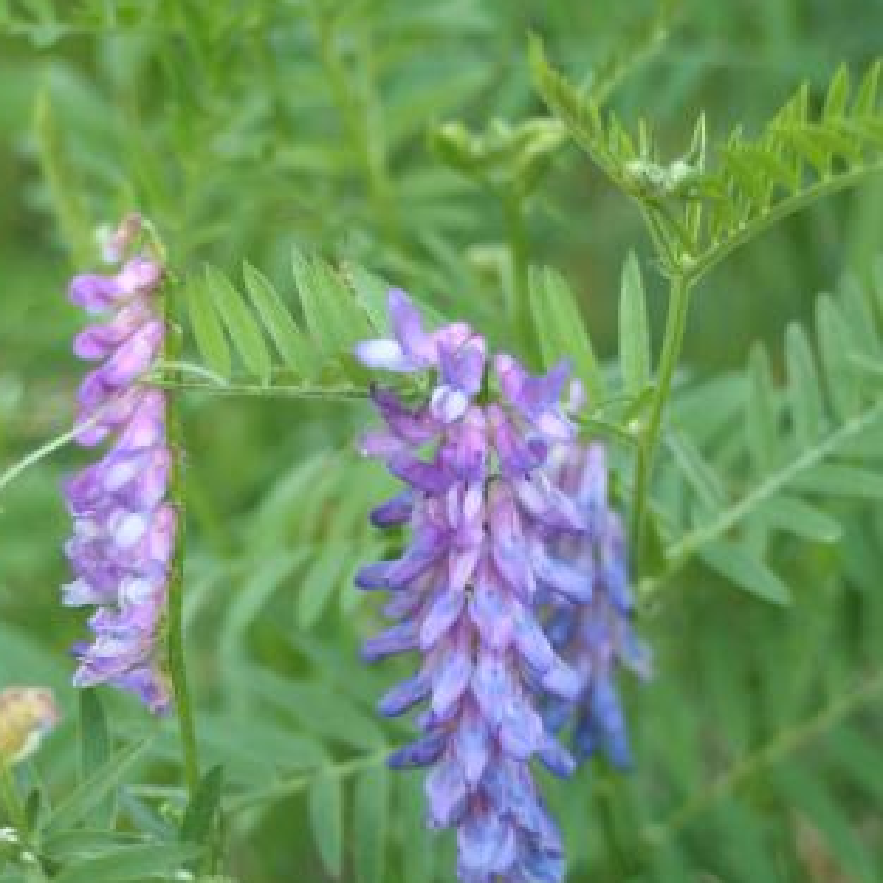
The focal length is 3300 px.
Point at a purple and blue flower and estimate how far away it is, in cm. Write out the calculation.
Position in the image: (125, 480)
Edge pixels: (125, 227), (153, 712)
Size in the image = √((153 - 125)² + (712 - 227)²) = 486 px
True size ≈ 5.0 cm
Depth = focal length × true size / size in the image = 3300 × 5.0 / 486 = 34.0 cm
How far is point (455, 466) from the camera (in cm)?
33.1
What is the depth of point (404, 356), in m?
0.332
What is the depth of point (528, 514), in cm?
34.1
